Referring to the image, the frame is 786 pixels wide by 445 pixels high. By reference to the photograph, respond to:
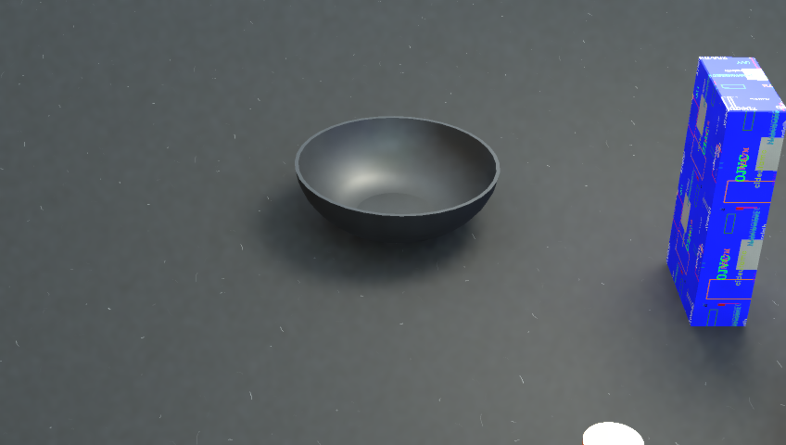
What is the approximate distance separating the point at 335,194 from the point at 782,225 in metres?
0.37

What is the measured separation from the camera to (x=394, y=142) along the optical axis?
1.15 m

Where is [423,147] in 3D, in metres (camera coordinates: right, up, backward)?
(0.026, 0.063, -1.145)

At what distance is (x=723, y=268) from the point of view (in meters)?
0.96

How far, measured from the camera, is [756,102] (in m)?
0.90

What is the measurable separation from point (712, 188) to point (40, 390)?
0.48 meters

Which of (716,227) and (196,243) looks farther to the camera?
(196,243)

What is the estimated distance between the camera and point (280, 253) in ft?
3.45

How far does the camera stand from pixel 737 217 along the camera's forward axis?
0.93 meters

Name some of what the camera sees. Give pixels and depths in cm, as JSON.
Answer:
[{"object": "bowl", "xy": [397, 177], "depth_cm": 114.0}]

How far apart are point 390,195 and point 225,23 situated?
0.40 metres

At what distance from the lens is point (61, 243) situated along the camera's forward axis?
105.5 cm

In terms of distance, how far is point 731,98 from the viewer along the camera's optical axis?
906 mm

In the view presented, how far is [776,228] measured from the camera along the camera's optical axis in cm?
110.4

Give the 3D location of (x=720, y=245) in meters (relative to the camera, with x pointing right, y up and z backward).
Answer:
(0.230, -0.016, -0.946)

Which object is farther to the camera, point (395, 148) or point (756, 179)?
point (395, 148)

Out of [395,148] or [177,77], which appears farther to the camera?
[177,77]

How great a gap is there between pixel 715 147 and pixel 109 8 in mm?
771
